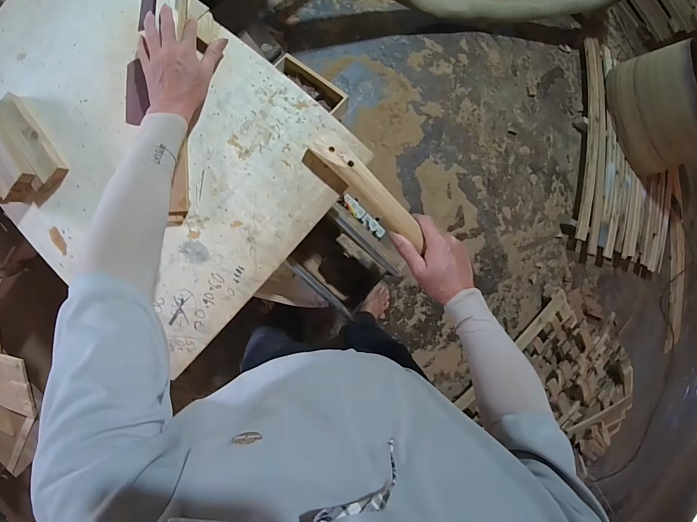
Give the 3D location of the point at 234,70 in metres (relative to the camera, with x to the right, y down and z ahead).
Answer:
(-0.167, -0.297, 0.498)

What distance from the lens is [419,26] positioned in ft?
4.571

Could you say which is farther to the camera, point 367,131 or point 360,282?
point 367,131

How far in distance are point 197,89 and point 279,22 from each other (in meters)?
1.221

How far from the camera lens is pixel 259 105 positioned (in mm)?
519

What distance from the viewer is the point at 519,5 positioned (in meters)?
1.445

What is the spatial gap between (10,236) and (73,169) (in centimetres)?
65.1

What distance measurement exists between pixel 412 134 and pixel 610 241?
1.343 meters

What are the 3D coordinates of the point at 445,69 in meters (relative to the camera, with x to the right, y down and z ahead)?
(0.499, -0.869, 1.527)

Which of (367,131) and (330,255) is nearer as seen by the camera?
(330,255)

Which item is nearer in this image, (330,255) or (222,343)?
(330,255)

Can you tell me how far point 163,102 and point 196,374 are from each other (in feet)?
4.826

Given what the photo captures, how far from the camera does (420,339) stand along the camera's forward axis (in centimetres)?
165.4

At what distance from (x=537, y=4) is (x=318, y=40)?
1306 millimetres

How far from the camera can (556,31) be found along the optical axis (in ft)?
5.738

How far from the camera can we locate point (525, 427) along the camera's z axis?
14.21 inches

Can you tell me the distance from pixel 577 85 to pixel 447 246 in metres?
1.991

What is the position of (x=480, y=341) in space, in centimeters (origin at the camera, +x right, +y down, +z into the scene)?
(19.0, 11.3, 49.0)

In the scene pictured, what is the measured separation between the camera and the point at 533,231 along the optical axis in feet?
5.669

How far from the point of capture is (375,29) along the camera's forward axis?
1.420 m

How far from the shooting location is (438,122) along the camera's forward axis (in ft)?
5.111
